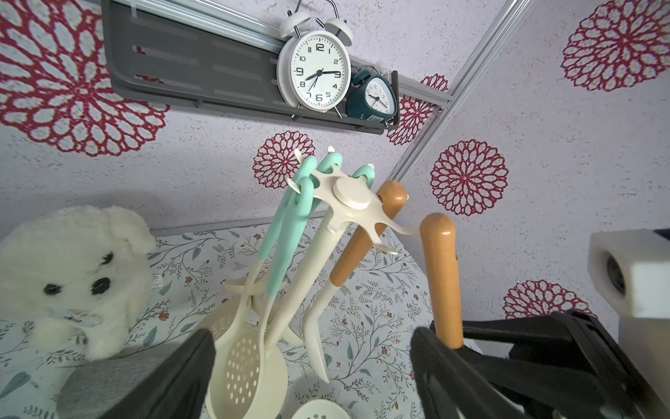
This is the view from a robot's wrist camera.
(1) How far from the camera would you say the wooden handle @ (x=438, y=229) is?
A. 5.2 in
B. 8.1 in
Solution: A. 5.2 in
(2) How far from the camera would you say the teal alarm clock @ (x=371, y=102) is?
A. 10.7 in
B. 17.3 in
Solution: B. 17.3 in
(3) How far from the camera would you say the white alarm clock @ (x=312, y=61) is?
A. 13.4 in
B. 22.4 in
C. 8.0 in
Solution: A. 13.4 in
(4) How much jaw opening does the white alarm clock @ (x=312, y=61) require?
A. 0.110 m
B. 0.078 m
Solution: A. 0.110 m
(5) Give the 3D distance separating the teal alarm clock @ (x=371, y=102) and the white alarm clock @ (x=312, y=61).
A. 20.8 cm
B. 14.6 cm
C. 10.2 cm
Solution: B. 14.6 cm
